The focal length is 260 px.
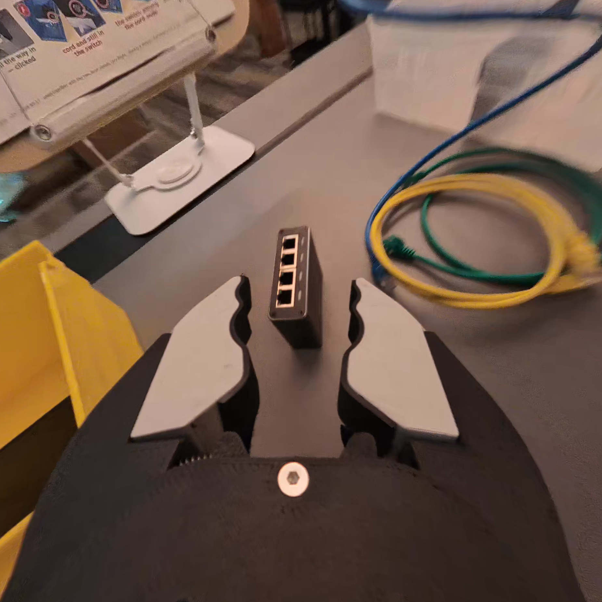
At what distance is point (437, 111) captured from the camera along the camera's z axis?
316 millimetres

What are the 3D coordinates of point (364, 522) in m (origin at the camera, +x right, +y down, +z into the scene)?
(0.011, 0.038, 0.045)

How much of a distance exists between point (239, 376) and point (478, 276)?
0.717 ft

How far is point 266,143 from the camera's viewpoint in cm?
40.5

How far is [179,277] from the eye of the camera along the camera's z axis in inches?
11.99

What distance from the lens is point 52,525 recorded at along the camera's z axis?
1.89 inches

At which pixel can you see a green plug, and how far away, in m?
(397, 251), 0.247 m

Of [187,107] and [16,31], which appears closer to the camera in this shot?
[16,31]

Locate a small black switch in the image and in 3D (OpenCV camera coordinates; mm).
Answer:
[295, 289], at (-5, -8, 185)

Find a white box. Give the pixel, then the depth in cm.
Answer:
[428, 70], 28.9 cm

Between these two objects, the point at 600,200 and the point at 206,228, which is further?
the point at 206,228

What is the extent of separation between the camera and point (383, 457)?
0.07 meters

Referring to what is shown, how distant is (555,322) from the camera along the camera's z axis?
194 mm

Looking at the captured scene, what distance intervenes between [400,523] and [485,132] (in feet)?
1.28

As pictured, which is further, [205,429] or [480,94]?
[480,94]

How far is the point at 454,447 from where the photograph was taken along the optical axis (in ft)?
0.20

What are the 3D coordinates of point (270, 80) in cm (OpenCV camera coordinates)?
(-26.9, -187.3, 218.7)

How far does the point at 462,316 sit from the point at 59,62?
1.353 ft

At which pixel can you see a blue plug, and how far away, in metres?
[381, 277], 0.236 metres

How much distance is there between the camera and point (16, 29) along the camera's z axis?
21.2cm

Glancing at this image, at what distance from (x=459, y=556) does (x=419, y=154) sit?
1.217 ft

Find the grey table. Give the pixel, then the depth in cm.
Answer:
(535, 382), 17.9 cm

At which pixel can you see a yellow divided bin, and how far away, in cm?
(41, 323), 25.3 cm
